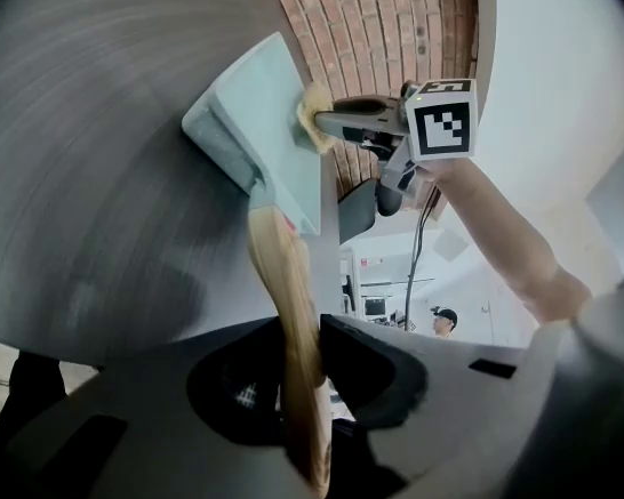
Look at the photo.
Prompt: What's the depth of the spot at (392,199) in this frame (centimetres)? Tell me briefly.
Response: The distance from the camera to the spot at (392,199) is 99.0 cm.

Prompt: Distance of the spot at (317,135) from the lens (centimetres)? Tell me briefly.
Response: The distance between the lens and the spot at (317,135) is 20.8 cm.

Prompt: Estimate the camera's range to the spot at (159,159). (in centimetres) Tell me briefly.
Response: Relative to the camera, the spot at (159,159) sits at a depth of 5.5 cm.

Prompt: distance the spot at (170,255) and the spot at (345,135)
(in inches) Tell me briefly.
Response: Between the spot at (170,255) and the spot at (345,135), the distance is 8.7 in.

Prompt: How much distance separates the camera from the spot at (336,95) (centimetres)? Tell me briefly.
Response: The spot at (336,95) lies at roughly 53.5 cm from the camera.

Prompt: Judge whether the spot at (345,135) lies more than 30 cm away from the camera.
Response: No.

